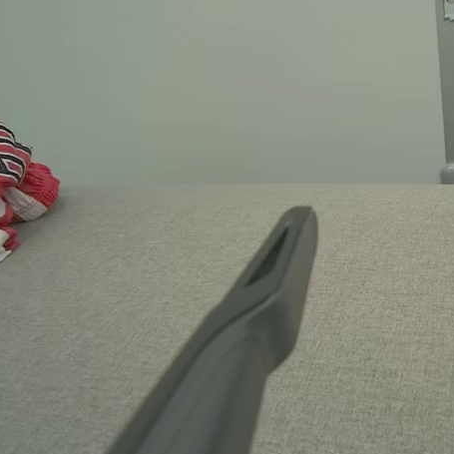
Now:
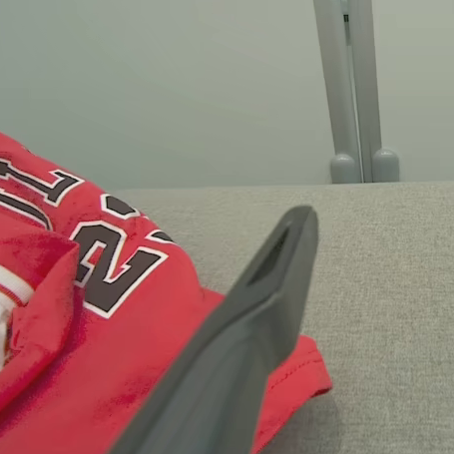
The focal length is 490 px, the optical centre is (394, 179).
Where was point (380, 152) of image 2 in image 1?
out of view
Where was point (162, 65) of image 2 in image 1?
[300, 80]
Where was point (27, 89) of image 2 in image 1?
[187, 100]
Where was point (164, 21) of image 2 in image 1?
[305, 43]
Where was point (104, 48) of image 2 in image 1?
[253, 66]
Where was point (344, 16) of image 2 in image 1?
out of view
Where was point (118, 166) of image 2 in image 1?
[254, 168]
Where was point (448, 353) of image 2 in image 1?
out of view
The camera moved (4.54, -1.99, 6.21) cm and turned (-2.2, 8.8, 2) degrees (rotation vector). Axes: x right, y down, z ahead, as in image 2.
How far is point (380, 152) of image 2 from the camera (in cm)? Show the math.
Match in image 1: out of view, so can't triangulate
Depth by eye ≈ 68.8 cm
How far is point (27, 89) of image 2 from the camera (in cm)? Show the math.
Match in image 1: (187, 100)
Lens distortion: too large to triangulate
Depth by eye ≈ 63.2 cm
